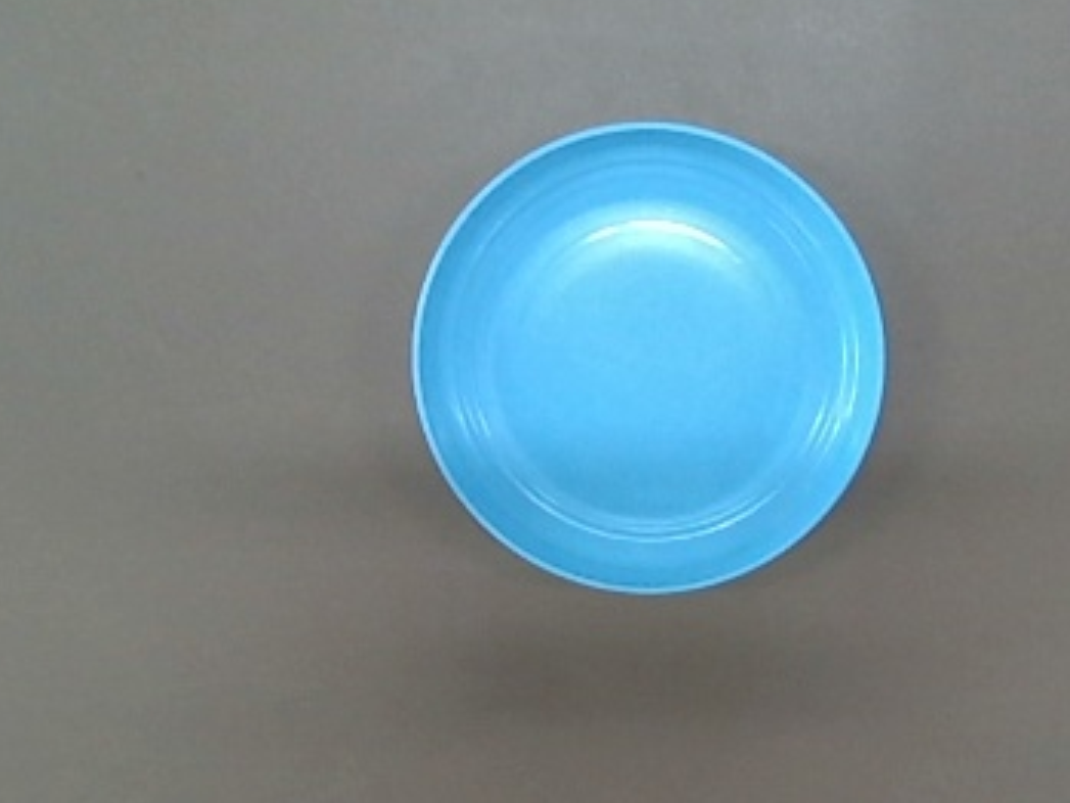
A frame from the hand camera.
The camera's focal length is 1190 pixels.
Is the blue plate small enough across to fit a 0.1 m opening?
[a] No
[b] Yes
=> [a]
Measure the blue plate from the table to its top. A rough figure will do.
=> 0.02 m
